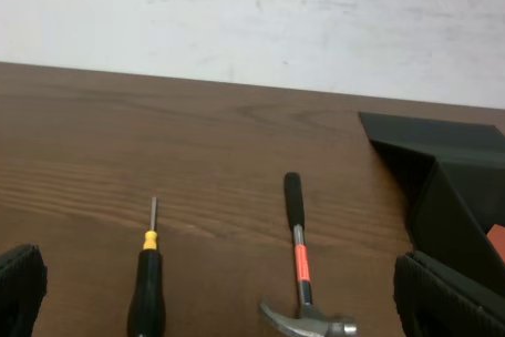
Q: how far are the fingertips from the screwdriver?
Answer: 17.5 cm
